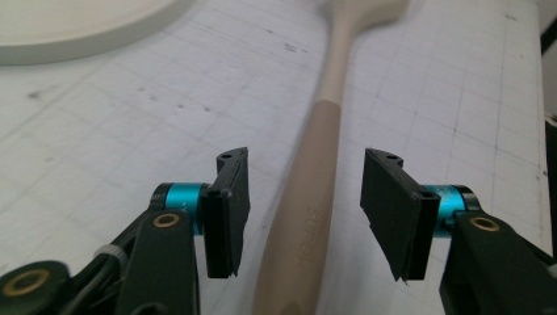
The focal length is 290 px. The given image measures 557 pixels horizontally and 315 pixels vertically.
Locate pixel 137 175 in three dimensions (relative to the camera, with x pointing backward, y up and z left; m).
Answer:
(-0.130, -0.008, 0.065)

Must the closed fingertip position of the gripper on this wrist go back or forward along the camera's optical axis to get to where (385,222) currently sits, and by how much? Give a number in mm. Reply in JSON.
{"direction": "back", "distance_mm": 31}

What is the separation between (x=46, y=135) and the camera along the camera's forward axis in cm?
13.6

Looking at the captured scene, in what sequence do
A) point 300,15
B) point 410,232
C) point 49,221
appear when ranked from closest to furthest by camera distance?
point 410,232, point 49,221, point 300,15

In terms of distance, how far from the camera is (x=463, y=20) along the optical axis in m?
0.230

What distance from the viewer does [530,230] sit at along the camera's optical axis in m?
0.135

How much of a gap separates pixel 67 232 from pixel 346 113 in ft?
0.472

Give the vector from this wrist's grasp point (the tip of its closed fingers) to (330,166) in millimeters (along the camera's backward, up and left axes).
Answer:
(-3, 4, -12)

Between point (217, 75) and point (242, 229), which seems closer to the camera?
point (242, 229)

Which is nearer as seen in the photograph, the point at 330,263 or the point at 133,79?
the point at 330,263

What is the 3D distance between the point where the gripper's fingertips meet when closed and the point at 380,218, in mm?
36

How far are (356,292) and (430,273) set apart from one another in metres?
0.033

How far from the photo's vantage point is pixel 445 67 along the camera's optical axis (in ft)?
0.638

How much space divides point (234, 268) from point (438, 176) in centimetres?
11.8

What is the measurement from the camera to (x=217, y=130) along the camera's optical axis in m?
0.148

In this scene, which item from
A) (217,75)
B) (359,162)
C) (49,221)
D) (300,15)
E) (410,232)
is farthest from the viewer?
(300,15)

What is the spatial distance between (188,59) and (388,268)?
156 millimetres

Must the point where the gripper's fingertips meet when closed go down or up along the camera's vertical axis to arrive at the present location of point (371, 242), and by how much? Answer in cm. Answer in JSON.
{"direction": "down", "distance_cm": 2.9}

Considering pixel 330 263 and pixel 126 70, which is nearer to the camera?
pixel 330 263

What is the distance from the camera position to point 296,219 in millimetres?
95

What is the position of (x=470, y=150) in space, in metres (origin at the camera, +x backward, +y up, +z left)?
(-0.158, 0.004, -0.107)

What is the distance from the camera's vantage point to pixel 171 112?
15.1cm

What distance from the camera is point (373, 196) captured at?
3.60 inches

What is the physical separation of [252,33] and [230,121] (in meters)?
0.078

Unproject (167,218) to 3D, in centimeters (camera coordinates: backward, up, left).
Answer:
(-6.9, -1.5, 2.7)

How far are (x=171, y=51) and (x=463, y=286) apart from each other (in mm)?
182

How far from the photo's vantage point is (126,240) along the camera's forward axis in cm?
6.8
